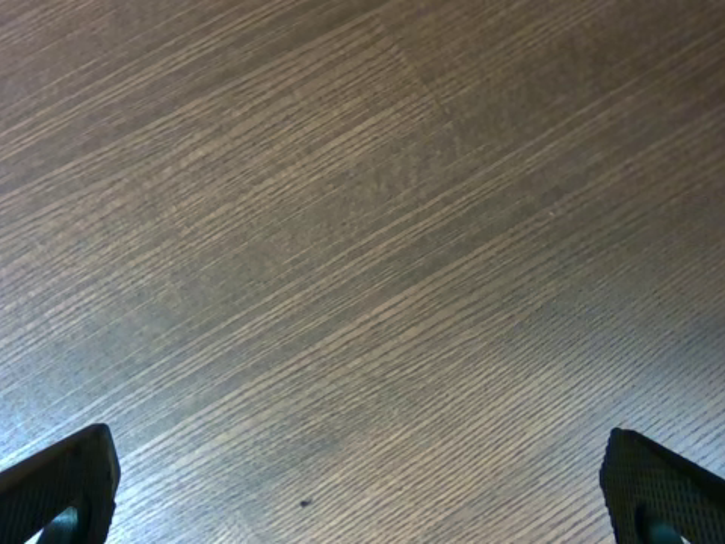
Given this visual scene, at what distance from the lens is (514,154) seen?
0.732 feet

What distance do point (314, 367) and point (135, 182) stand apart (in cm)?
11.5

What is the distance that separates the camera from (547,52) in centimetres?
22.9

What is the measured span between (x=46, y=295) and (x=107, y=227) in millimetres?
39

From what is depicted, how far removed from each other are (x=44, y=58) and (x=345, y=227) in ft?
0.524

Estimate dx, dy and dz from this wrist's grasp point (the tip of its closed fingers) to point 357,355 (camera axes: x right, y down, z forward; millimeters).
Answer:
(-2, 2, 117)

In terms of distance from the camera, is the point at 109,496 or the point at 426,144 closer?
the point at 109,496

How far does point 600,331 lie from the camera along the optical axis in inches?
8.47

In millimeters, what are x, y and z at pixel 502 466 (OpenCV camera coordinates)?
(60, 83, 208)

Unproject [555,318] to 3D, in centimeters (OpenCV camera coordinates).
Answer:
(8.5, 2.0, 21.5)

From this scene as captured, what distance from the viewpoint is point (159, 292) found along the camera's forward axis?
0.700ft

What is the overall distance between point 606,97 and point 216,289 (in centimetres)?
19.9

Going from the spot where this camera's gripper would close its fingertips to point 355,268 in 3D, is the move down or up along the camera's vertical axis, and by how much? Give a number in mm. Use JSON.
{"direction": "up", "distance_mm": 36}

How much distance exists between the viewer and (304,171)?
0.723ft

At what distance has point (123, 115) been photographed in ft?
0.727

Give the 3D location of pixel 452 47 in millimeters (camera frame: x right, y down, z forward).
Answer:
(42, -105, 228)

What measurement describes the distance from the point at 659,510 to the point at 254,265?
0.565 feet

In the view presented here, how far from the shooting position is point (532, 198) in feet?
0.725

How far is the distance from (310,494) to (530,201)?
0.160 m

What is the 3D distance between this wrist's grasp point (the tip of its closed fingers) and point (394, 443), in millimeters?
121

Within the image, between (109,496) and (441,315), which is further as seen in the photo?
(441,315)

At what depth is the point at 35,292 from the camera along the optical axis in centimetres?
21.2

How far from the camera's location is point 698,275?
219mm

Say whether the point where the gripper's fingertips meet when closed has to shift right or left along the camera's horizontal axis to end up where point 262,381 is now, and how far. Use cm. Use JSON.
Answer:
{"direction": "left", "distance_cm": 4.3}
